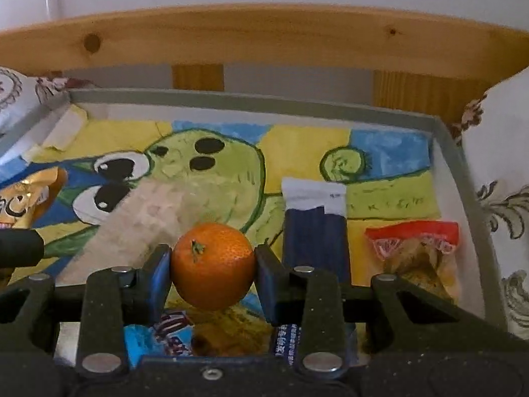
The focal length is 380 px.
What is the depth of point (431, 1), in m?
0.318
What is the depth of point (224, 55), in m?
0.332
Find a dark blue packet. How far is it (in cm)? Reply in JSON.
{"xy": [315, 224], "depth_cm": 21.2}
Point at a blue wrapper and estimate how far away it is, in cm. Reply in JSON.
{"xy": [166, 333], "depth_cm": 14.5}
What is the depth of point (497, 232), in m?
0.168
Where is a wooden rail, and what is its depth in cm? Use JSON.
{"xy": [234, 38], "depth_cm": 32.3}
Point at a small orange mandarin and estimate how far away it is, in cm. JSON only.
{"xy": [212, 272], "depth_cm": 12.1}
